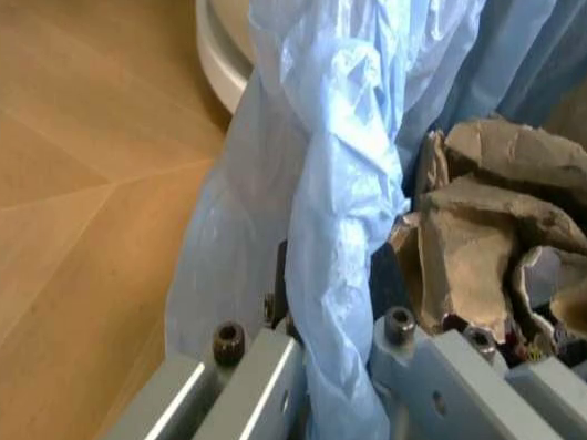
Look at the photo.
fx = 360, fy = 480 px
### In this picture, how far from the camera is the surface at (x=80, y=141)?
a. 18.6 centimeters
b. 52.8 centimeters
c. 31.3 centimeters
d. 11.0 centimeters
b.

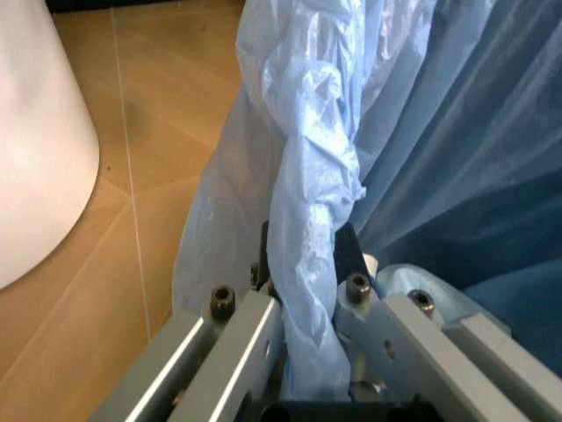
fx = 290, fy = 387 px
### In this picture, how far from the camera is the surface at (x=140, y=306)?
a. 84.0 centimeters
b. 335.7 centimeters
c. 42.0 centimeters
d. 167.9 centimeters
c.

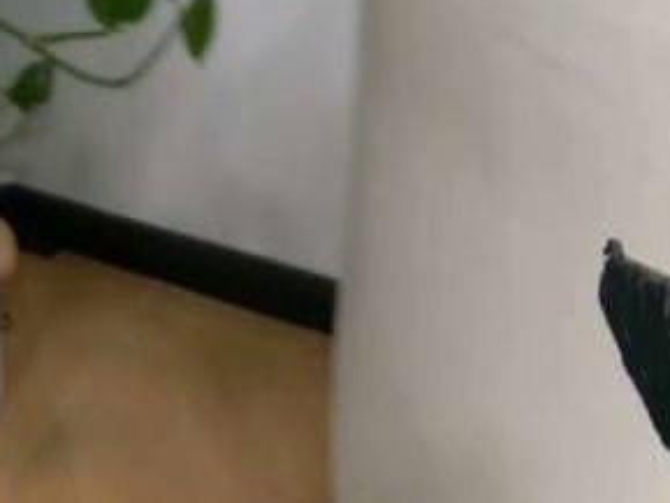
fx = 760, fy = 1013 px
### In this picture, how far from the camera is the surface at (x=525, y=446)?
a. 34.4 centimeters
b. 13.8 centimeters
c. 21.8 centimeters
a.

